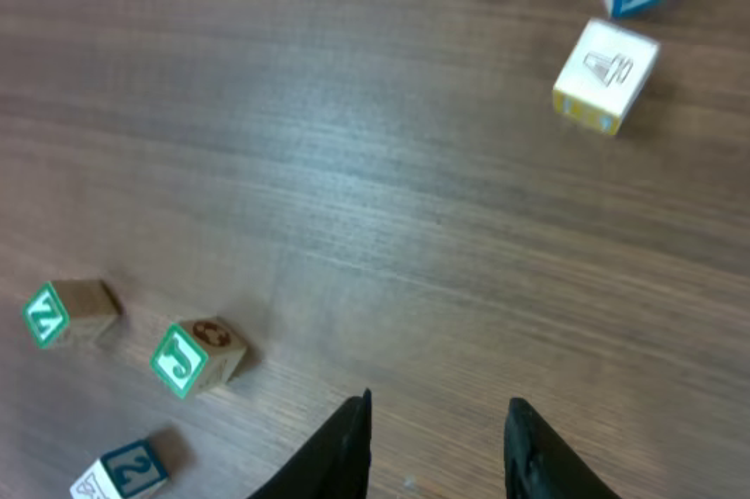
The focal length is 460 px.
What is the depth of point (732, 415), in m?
0.19
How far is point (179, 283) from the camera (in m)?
0.27
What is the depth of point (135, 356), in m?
0.28
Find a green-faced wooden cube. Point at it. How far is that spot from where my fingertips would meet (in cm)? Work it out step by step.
Where the fingertips would meet: pixel (436, 419), depth ≈ 9.5 cm
Green-faced wooden cube: pixel (199, 353), depth ≈ 23.2 cm
Ahead = object depth - fingertip depth = 23.2 - 9.5 = 13.7 cm
Right of the fingertips ≈ -12.2 cm
Down from the fingertips ≈ 1.7 cm
Straight-line distance = sqrt(ahead^2 + right^2 + down^2) = sqrt(13.7^2 + (-12.2)^2 + 1.7^2) = 18.4 cm
